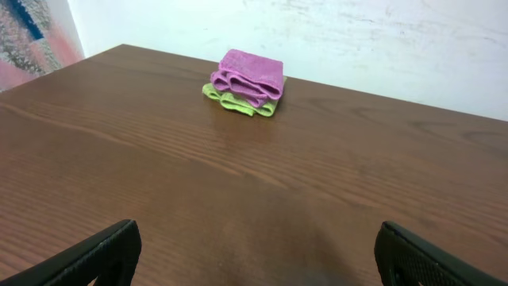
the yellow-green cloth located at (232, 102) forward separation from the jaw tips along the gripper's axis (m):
0.36
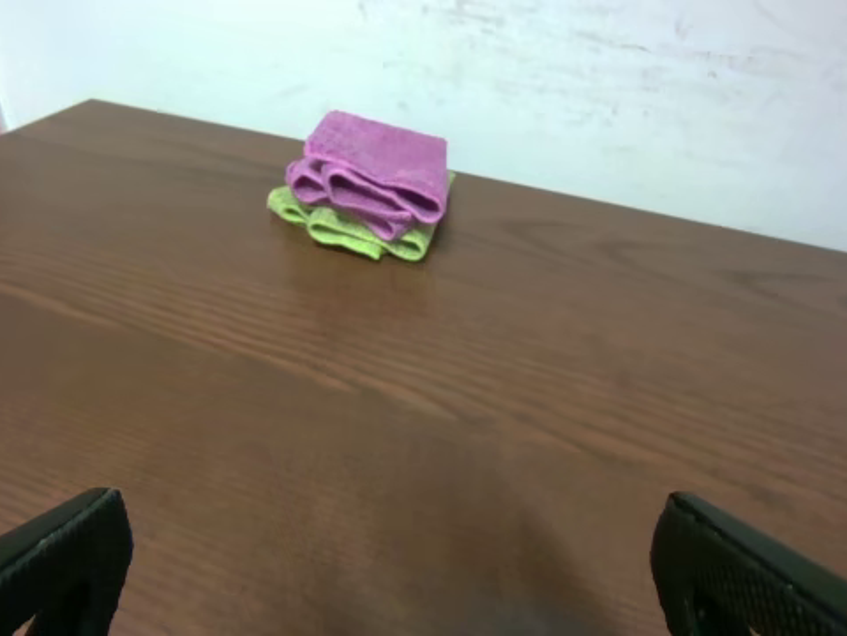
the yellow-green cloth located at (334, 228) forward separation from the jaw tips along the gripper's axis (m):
0.36
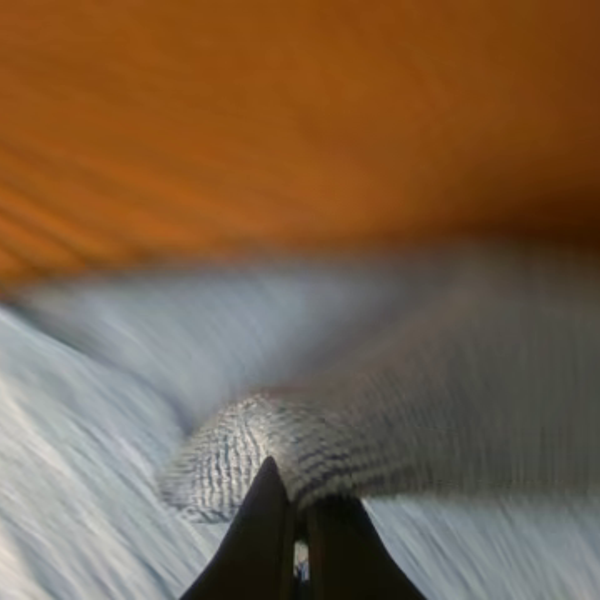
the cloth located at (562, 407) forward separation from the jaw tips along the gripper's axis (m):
0.05
